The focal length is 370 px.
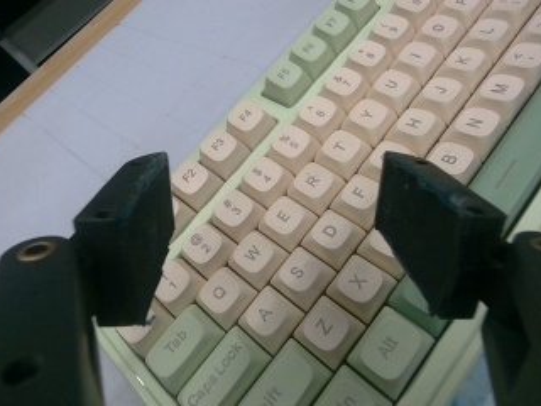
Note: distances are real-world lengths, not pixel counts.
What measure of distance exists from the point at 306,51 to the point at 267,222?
90 mm

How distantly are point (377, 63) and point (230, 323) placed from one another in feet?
0.421

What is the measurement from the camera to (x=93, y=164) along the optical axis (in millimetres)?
246

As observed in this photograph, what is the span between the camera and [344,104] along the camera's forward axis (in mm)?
162

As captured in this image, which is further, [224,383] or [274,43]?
[274,43]

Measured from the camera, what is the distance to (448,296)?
0.079m

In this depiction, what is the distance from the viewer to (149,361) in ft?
0.420

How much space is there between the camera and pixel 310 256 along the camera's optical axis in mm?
133

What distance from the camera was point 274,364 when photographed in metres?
0.118

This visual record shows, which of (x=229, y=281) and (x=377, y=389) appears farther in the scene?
(x=229, y=281)

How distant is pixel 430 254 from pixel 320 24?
0.141m

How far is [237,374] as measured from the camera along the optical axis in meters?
0.119

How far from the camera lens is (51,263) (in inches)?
2.63

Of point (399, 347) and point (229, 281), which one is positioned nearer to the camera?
point (399, 347)

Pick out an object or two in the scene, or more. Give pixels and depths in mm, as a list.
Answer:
- letter keys (283, 224): 142 mm

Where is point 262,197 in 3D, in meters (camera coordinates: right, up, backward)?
(-0.003, 0.002, -0.150)

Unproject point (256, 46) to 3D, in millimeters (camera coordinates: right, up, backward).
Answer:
(-10, 110, -256)

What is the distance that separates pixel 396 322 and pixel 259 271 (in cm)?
5.0
